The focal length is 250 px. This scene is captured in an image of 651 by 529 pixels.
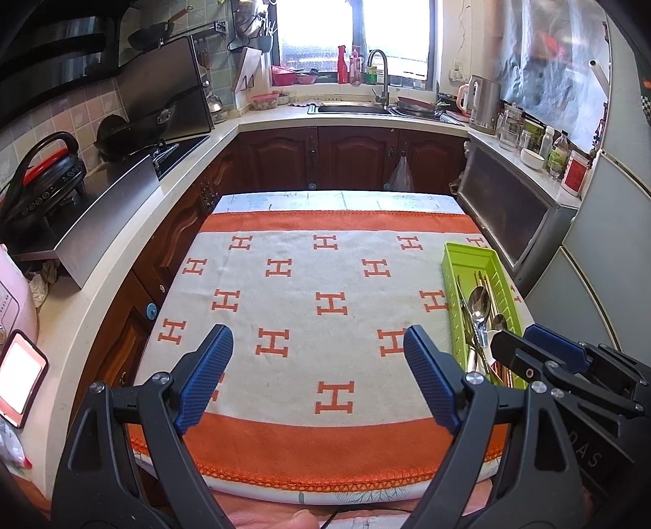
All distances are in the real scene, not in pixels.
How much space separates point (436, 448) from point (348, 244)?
1.286 ft

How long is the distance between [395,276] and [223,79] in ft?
3.87

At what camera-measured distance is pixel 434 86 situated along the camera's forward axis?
1.28 m

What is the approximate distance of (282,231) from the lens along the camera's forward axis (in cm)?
52.9

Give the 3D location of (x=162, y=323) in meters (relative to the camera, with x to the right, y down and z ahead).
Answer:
(-0.267, 0.116, 0.357)

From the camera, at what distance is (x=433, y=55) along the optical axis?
115.1 cm

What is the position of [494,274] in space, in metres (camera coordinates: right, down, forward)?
(0.337, 0.036, 0.394)

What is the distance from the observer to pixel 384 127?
3.204 ft

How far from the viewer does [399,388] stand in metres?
0.28

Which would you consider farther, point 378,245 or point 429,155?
point 429,155

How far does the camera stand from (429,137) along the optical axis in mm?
993

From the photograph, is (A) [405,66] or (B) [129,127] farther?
(A) [405,66]

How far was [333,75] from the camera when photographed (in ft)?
4.26

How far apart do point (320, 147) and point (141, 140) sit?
0.74m

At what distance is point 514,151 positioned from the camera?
75.7 centimetres

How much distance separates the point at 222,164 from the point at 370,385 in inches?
34.59

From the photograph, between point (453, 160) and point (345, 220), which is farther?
point (453, 160)

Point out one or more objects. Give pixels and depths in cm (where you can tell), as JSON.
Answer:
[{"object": "orange-and-cream towel", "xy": [308, 285], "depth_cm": 42.2}, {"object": "sink", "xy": [350, 108]}, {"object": "lime-green utensil tray", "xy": [468, 254], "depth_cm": 42.7}, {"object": "kettle", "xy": [483, 101], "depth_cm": 87.0}]
